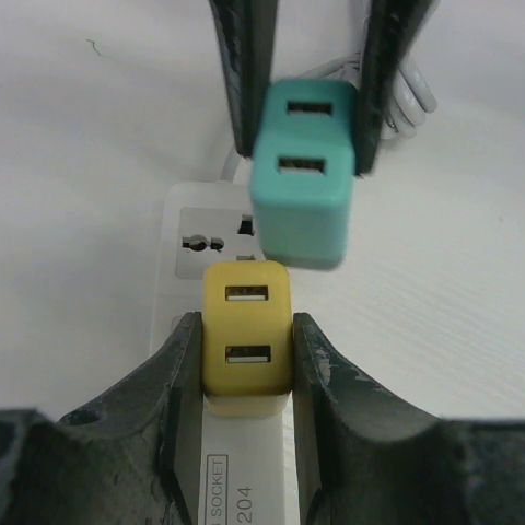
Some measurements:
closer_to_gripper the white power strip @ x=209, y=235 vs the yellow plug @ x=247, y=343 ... The yellow plug.
